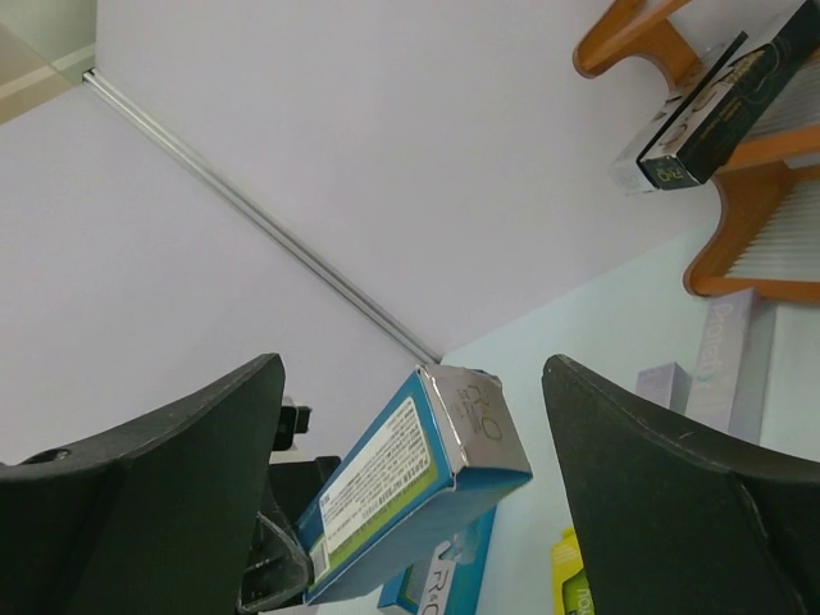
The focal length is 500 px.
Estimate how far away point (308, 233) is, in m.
1.048
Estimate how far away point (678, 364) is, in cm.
49.6
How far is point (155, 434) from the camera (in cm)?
8.6
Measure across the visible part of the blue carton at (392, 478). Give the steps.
Physical span: about 5.9 cm
Opposite edges: (361, 438), (441, 542)
Span in the image = sqrt((441 - 361)^2 + (542 - 438)^2) = 131 px
